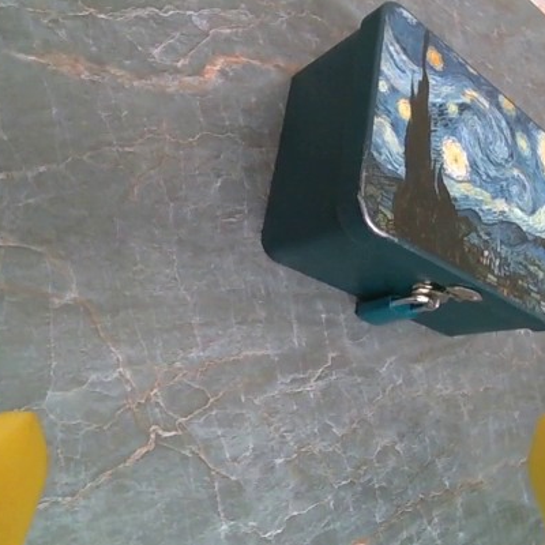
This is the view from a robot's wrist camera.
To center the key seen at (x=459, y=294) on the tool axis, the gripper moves 8.7 cm to the right and 7.0 cm down.
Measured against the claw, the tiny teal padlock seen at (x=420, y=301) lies right.
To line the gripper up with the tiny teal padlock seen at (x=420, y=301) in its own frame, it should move 7.0 cm to the right and 8.1 cm down.
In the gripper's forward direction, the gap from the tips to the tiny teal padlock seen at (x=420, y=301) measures 17.2 cm.
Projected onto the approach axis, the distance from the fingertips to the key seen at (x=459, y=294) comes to 16.2 cm.
